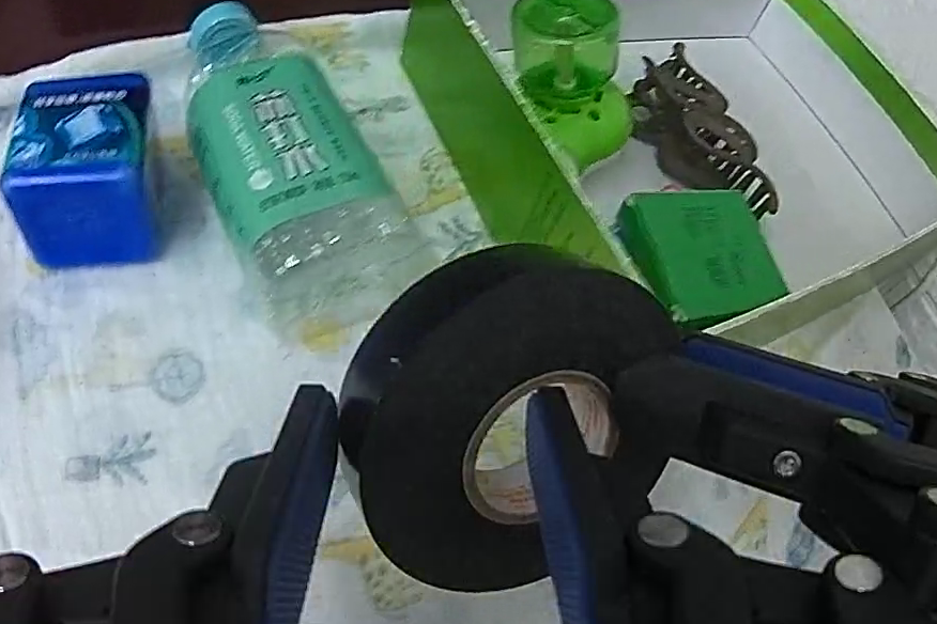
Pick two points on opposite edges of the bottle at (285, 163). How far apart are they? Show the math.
Actual span ≈ 5.5 cm
Edges: (213, 200), (355, 129)
Span in pixels = √((355 − 213)² + (200 − 129)²) = 159 px
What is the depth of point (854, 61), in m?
0.352
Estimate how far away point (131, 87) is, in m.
0.216
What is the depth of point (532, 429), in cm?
11.2
